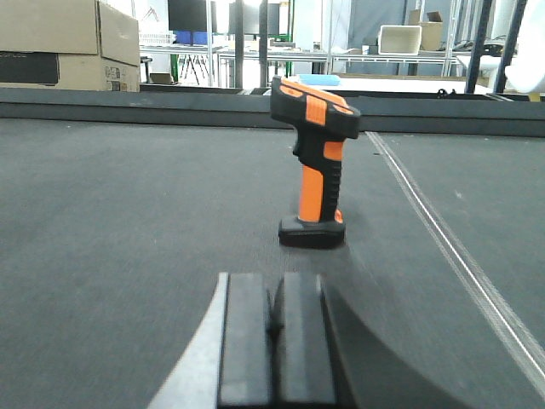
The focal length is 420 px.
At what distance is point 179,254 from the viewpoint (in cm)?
46.1

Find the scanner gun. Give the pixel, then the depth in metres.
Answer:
[314,165], 0.451 metres

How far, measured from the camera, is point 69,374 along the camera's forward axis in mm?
297

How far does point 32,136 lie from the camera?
2.987ft

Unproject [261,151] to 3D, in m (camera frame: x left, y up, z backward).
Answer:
(0.022, 0.083, -0.857)

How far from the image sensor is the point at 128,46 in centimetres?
119.2

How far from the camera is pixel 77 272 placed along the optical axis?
423 millimetres

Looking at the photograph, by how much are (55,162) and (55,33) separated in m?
0.441

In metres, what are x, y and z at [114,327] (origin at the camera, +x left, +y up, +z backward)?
(0.128, -0.110, -0.345)

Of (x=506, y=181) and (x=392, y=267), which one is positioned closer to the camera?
(x=392, y=267)

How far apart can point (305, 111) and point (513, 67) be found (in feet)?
5.096

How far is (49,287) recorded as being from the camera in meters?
0.397

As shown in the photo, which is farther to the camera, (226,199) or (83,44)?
(83,44)

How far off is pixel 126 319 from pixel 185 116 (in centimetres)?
76.5

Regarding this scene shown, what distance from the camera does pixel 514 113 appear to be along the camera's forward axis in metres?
0.997

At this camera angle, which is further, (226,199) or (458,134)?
(458,134)

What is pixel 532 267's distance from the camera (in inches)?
17.77

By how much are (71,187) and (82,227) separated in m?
0.159
